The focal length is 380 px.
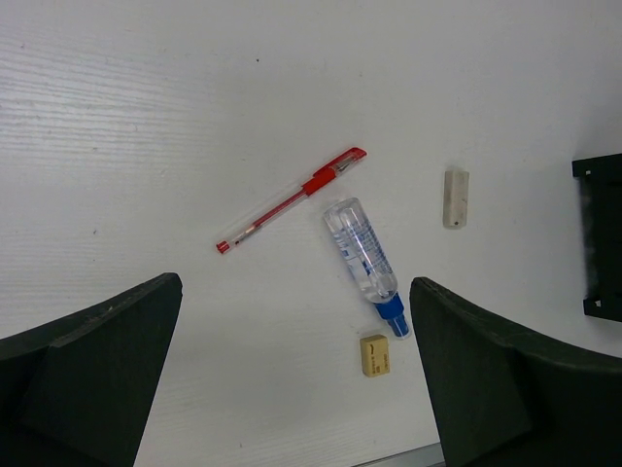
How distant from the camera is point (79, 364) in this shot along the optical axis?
0.085 meters

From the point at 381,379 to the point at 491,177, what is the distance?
0.233m

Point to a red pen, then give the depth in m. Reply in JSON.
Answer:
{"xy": [292, 199], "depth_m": 0.307}

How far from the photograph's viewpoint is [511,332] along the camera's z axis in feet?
0.293

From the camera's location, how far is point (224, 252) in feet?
0.951

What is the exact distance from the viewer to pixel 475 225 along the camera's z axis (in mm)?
386

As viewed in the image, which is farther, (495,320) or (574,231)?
(574,231)

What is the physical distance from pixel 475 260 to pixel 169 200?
0.979 feet

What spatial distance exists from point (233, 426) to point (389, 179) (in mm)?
246

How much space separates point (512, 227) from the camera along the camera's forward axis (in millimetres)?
406

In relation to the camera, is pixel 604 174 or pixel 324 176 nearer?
pixel 324 176

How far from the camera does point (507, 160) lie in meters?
0.401

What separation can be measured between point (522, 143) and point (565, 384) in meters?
0.418

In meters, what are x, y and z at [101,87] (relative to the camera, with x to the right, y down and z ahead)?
(-0.140, -0.104, 0.256)

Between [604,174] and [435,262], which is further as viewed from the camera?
[604,174]

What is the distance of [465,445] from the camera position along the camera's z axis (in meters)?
0.098

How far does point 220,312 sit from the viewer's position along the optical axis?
0.290m

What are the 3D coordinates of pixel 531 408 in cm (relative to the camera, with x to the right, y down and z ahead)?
(4.1, 3.1, 6.9)
